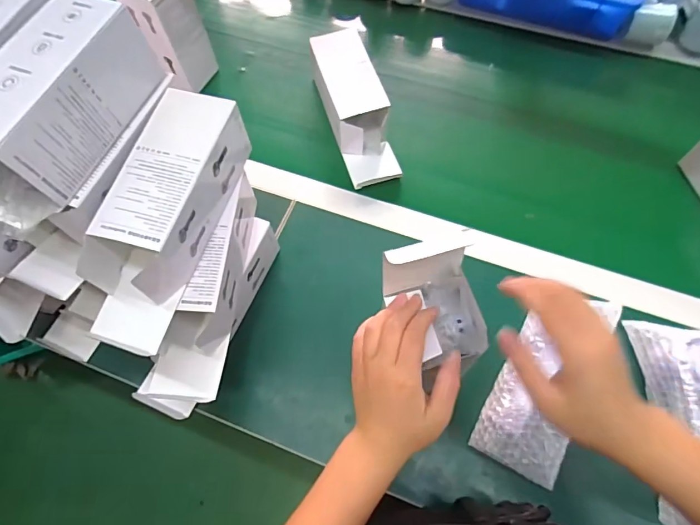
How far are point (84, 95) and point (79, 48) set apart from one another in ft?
0.11

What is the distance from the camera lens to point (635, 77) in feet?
2.27

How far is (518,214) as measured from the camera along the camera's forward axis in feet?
2.01

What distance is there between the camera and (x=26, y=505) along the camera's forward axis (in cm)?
123.8

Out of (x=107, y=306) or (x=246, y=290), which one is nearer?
(x=107, y=306)

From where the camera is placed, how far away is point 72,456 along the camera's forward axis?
1298mm

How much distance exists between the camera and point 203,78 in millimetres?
710

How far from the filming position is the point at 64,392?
50.08 inches

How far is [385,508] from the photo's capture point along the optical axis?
47.0cm

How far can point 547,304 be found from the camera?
11.73 inches

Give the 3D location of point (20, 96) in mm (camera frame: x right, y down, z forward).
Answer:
(-245, -124, 329)

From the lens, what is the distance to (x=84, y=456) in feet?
4.30

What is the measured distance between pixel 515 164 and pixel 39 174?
0.54 metres

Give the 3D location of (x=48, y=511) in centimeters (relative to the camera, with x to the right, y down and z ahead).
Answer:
(-86.3, 71.2, 126.0)

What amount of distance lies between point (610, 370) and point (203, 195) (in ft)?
1.14

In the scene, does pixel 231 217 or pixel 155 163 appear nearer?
pixel 155 163

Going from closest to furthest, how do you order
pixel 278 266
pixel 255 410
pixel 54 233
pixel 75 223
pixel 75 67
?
pixel 75 67
pixel 75 223
pixel 54 233
pixel 255 410
pixel 278 266

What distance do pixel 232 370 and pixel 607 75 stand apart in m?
0.71

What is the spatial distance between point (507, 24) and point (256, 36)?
0.44 m

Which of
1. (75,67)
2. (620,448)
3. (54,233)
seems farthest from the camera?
(54,233)

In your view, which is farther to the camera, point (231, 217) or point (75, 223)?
point (231, 217)

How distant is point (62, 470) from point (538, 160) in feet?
4.89

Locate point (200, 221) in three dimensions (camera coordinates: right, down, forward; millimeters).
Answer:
(-137, -37, 404)
